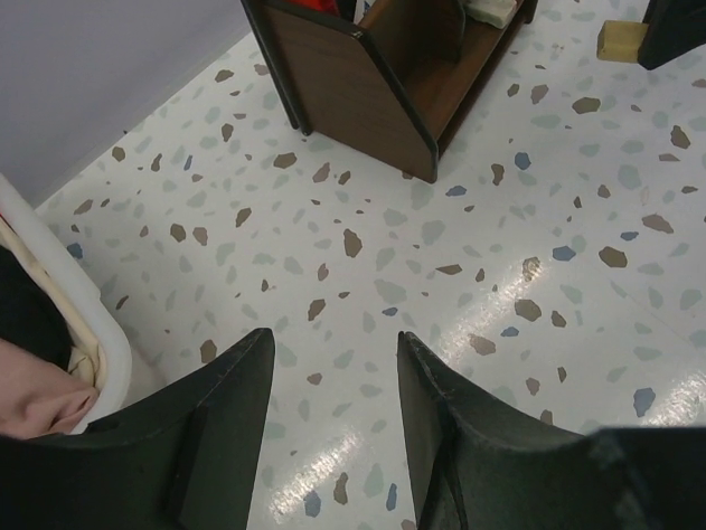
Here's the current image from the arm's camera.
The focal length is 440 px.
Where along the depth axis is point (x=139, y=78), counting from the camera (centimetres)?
43.9 centimetres
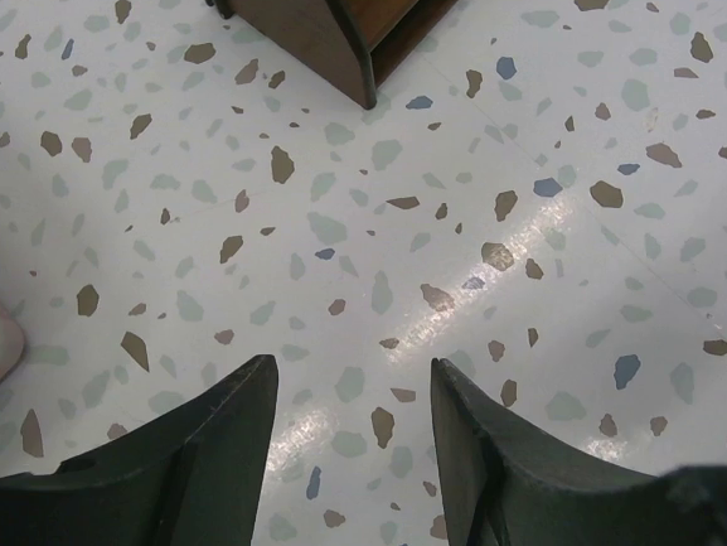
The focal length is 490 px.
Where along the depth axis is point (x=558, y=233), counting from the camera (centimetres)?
26.9 centimetres
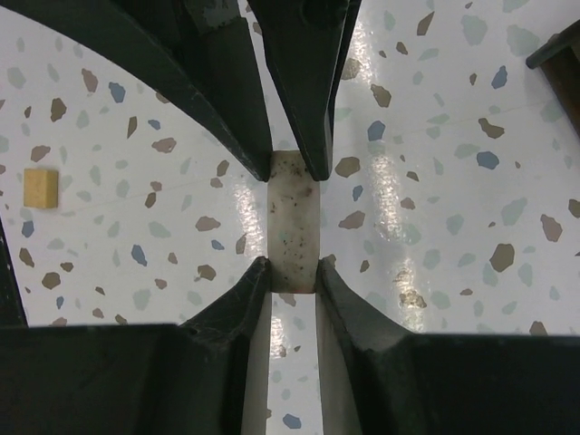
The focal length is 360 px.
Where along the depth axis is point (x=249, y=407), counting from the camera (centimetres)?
6.3 centimetres
